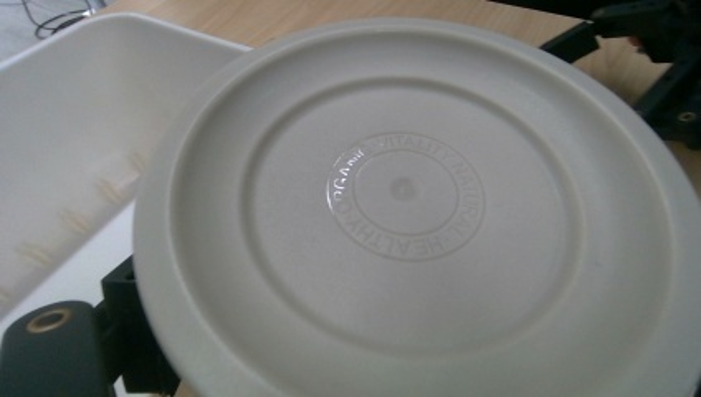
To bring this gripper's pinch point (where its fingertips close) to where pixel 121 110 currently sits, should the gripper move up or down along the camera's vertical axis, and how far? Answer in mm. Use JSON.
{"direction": "up", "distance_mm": 58}

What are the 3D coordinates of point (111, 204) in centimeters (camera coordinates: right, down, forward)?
(-14.6, 0.3, 21.7)

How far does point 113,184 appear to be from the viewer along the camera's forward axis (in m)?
0.214

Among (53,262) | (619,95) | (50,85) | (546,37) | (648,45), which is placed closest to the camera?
(50,85)

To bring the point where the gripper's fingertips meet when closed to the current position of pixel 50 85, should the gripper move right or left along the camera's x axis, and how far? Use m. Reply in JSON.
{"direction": "left", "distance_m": 0.154}

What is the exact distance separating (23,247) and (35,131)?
6.2cm

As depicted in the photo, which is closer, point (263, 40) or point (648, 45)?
point (648, 45)

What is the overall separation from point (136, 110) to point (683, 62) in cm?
30.5

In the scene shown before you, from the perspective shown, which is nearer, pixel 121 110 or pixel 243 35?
pixel 121 110

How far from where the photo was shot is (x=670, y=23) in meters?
0.210

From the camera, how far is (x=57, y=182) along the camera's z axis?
19.0 cm

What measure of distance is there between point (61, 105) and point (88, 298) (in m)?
0.101

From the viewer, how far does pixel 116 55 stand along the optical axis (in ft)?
0.609

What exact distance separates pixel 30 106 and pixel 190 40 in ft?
0.267

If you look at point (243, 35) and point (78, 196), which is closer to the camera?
point (78, 196)

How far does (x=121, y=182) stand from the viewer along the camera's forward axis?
0.218 meters

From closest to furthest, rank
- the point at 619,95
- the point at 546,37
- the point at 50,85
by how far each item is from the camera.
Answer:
1. the point at 50,85
2. the point at 619,95
3. the point at 546,37

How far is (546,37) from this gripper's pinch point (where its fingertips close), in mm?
306

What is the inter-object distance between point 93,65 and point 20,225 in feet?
0.296

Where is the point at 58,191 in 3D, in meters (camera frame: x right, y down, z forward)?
(-0.157, -0.004, 0.191)

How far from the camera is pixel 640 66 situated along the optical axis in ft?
0.934

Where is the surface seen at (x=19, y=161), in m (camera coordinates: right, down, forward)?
(-0.161, -0.018, 0.172)

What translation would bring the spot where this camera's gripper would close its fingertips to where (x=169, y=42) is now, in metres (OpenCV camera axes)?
(-0.099, -0.085, 0.063)

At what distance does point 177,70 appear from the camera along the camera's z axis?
187mm

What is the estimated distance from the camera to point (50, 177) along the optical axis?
0.186m

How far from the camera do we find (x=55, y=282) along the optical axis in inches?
7.76

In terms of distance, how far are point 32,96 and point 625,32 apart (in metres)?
0.342
